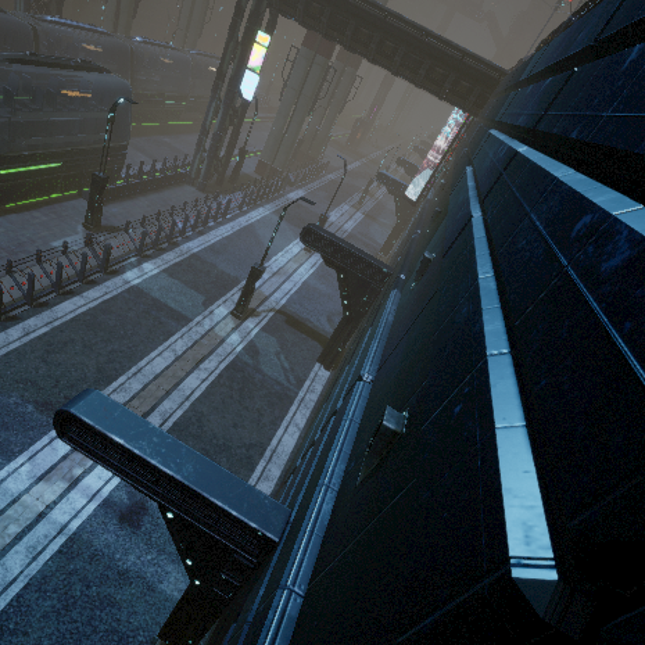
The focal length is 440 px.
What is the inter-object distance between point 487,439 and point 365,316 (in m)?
15.0

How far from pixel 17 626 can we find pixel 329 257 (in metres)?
13.7

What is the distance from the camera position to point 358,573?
316cm

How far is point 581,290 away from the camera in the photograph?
218 centimetres

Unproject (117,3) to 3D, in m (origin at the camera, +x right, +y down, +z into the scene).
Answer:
(-15.65, -23.89, 34.38)

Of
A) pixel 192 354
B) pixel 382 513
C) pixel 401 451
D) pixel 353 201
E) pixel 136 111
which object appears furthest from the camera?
pixel 353 201

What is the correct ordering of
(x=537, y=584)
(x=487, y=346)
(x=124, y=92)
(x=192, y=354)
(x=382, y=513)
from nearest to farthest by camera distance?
(x=537, y=584)
(x=487, y=346)
(x=382, y=513)
(x=192, y=354)
(x=124, y=92)

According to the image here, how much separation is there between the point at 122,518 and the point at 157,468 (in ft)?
17.5

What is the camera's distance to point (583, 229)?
2.60 m

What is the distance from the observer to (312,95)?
33.6m

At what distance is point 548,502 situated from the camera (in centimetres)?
166

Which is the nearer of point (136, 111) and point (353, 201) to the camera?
point (136, 111)

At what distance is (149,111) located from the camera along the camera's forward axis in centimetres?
3482

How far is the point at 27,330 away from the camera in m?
12.8

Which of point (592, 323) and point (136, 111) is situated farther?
point (136, 111)

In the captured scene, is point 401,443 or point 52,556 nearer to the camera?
point 401,443

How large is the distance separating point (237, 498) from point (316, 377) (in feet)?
39.6

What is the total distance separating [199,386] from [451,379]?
1242 cm

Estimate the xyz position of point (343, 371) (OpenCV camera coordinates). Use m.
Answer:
(0.52, 1.37, 12.13)

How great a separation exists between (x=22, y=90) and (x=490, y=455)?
23.3 metres

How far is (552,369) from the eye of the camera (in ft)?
6.47

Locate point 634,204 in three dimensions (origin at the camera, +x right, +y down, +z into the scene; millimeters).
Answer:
(1503, -556, 2414)

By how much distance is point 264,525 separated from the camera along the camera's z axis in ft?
18.8
